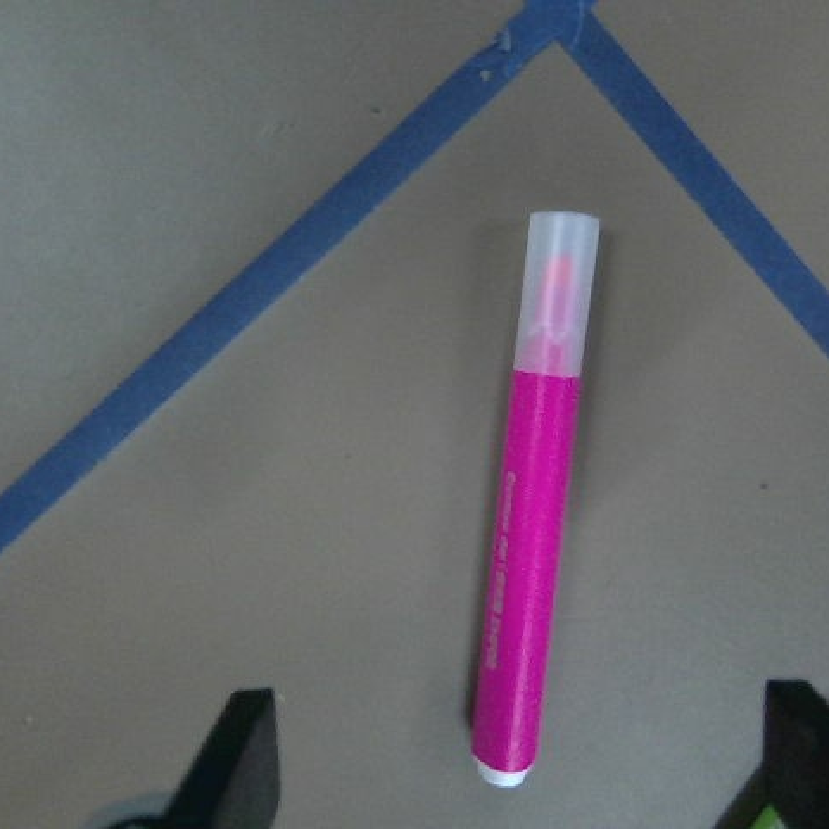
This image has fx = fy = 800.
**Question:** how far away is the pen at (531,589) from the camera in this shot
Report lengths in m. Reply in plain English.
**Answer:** Along the camera's viewing axis, the pen at (531,589) is 0.184 meters out.

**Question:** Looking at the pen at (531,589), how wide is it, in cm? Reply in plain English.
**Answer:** Side to side, the width of the pen at (531,589) is about 1.5 centimeters.

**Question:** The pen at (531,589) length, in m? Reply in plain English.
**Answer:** The longest side of the pen at (531,589) is approximately 0.134 meters.

